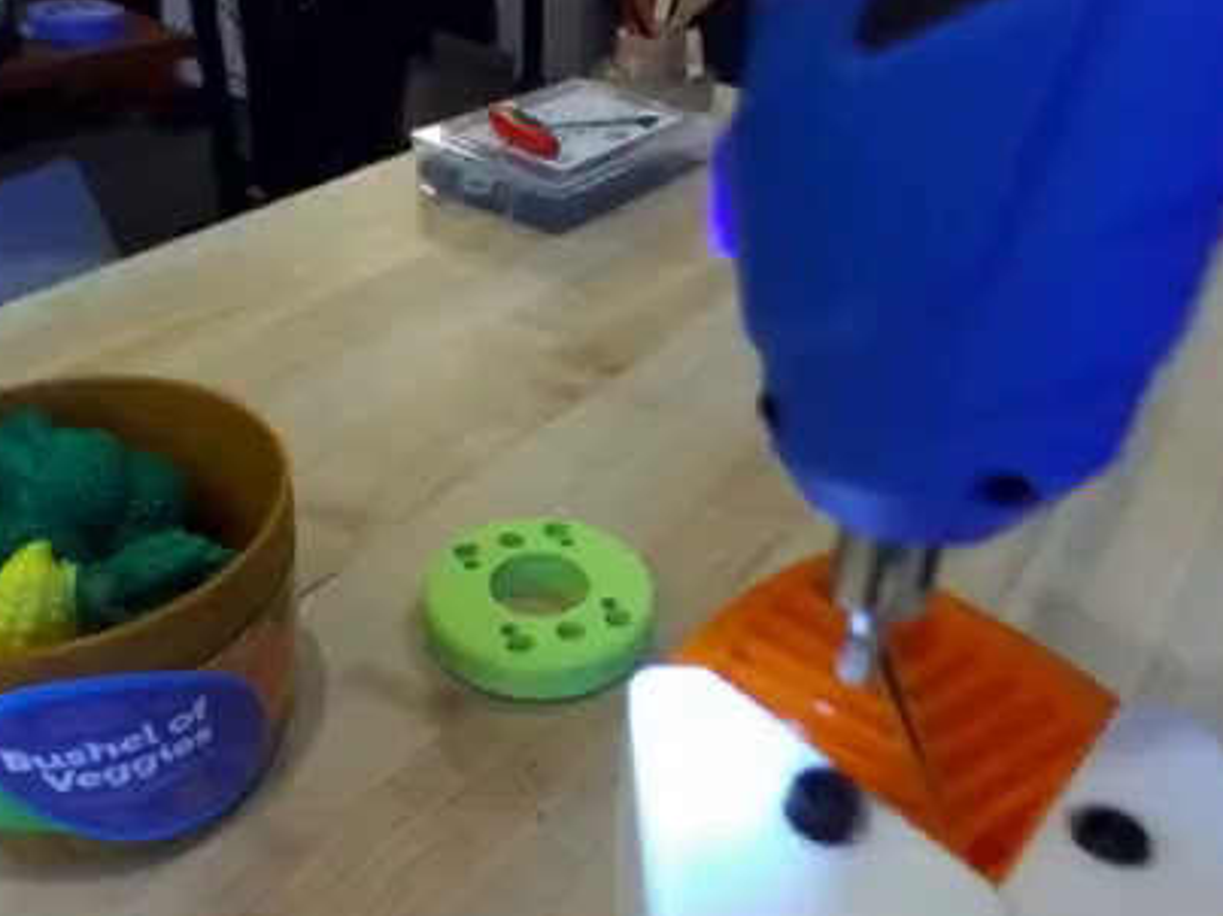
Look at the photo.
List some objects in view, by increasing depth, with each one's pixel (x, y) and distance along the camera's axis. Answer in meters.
- green ring: [514, 608], 0.429 m
- clear plastic box: [596, 174], 0.733 m

